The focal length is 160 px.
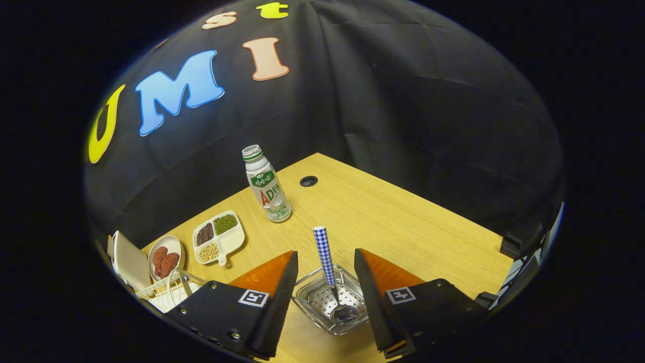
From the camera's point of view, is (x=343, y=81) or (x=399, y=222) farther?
(x=343, y=81)

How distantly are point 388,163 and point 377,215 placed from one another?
49.5 cm

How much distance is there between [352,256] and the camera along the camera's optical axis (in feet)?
0.843

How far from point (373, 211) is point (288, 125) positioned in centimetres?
54.9

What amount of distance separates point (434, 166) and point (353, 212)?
0.475 metres

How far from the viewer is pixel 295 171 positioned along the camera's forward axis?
1.743ft

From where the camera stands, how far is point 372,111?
64.6 cm

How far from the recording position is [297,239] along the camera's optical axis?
305 mm

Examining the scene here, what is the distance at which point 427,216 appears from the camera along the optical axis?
0.953ft

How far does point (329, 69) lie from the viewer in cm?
62.5

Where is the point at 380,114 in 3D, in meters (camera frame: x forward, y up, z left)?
(0.631, 0.369, -0.237)

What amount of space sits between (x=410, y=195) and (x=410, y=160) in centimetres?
38.1

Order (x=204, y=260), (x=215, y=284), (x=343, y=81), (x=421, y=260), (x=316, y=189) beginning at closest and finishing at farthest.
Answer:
(x=215, y=284)
(x=421, y=260)
(x=204, y=260)
(x=316, y=189)
(x=343, y=81)

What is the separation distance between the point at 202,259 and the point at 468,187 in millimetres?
887

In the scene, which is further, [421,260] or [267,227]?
[267,227]

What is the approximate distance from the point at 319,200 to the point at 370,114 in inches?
21.26

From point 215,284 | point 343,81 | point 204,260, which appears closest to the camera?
point 215,284

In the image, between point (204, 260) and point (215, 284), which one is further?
point (204, 260)

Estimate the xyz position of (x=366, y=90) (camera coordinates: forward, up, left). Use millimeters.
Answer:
(601, 500, -179)

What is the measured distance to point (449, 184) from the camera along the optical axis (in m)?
0.550

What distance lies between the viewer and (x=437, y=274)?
18.3 centimetres

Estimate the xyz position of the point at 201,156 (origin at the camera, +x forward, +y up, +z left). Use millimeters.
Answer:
(462, 131, 451)

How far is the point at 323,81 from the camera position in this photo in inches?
25.67
